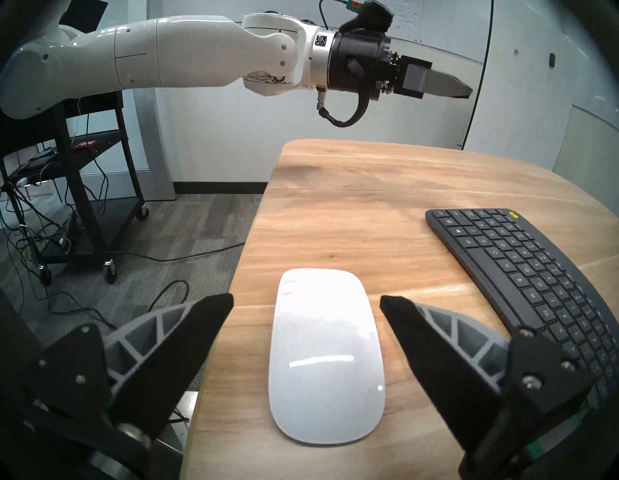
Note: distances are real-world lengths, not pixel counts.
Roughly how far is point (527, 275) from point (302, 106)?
1.773 meters

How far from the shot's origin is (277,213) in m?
0.261

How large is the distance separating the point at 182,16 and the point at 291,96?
1.577m

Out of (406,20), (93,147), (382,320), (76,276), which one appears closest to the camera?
(382,320)

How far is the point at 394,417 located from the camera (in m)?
0.104

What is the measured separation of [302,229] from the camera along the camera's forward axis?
239 millimetres

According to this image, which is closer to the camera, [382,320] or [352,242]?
[382,320]

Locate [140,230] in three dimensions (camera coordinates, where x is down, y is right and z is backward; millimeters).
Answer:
(-22, -1084, -1436)

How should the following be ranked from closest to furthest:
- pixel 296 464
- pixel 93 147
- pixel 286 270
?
pixel 296 464
pixel 286 270
pixel 93 147

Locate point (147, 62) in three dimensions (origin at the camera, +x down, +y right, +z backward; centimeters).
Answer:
(-18.6, -17.2, -21.2)

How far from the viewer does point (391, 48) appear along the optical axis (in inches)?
57.58

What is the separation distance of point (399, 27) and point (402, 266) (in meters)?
1.958

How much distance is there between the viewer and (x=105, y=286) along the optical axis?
1034 mm

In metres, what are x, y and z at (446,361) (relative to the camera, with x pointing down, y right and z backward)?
(0.039, 0.044, -0.066)

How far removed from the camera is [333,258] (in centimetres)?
20.4

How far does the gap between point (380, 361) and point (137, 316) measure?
3.806 feet

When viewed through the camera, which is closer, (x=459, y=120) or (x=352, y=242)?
(x=352, y=242)

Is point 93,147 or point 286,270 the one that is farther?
point 93,147

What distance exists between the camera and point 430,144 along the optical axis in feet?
6.149

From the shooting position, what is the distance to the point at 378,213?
27.8cm

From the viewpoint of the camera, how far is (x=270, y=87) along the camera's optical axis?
0.301 m

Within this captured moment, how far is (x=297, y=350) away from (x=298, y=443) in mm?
43

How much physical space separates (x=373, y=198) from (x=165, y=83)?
0.293 m
